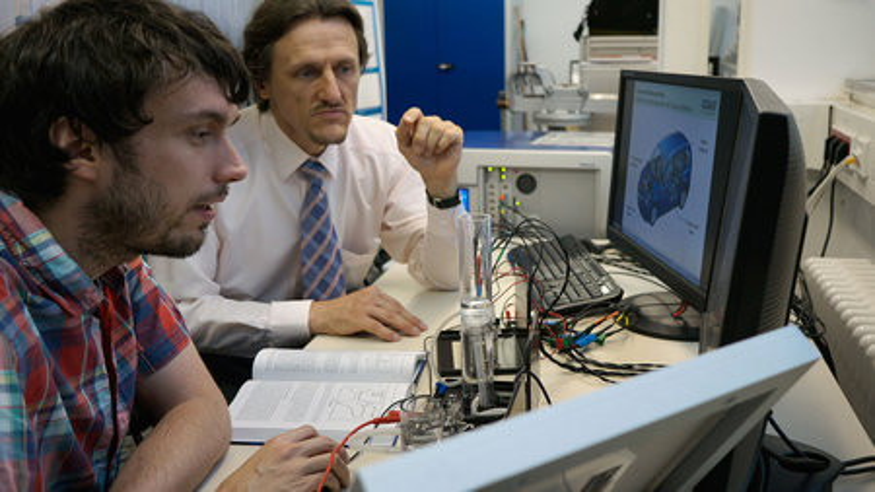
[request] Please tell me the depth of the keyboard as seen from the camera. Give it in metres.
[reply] 2.23
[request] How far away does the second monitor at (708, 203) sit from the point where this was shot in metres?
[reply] 1.80
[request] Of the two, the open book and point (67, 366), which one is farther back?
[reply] open book
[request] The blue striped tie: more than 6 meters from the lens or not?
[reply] No
